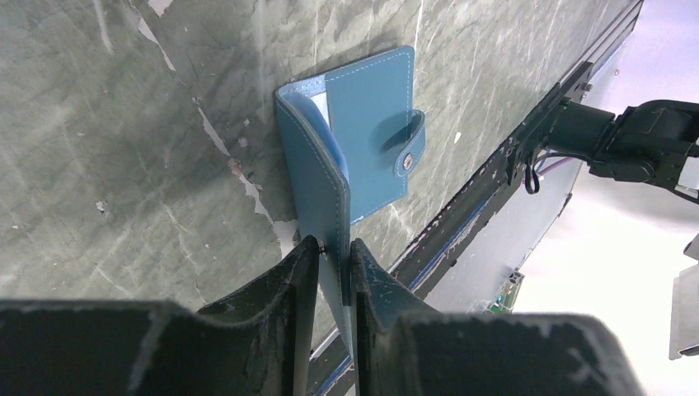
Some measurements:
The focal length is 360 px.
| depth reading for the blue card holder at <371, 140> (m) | 0.212 |
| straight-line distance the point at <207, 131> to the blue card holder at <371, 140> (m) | 0.099 |
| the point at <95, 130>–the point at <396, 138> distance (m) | 0.161 |
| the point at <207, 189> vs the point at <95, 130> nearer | point at <95, 130> |
